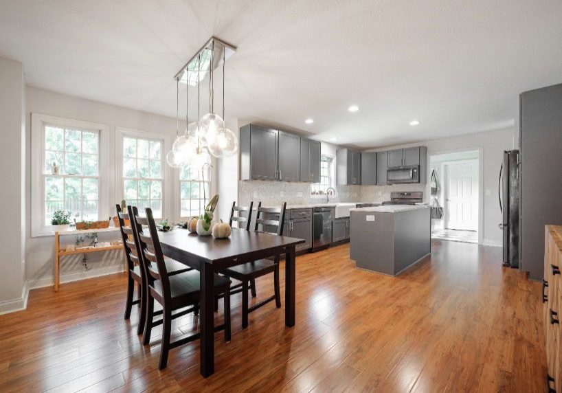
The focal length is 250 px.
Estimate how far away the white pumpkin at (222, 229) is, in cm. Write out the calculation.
Opposite edges: (211, 229), (231, 229)
Physical size ≈ 17.1 cm
Size in the image = 231 - 211 = 20 px
Depth = focal length · physical size / size in the image = 250 · 17.1 / 20 = 213.8 cm
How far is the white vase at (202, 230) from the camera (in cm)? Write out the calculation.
Opposite edges: (200, 218), (200, 235)
Physical size ≈ 15.9 cm
Size in the image = 235 - 218 = 17 px
Depth = focal length · physical size / size in the image = 250 · 15.9 / 17 = 233.8 cm
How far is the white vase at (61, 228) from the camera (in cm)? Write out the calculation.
Opposite edges: (52, 228), (70, 227)
Physical size ≈ 22.5 cm
Size in the image = √((70 - 52)² + (228 - 227)²) = 18 px
Depth = focal length · physical size / size in the image = 250 · 22.5 / 18 = 312.5 cm
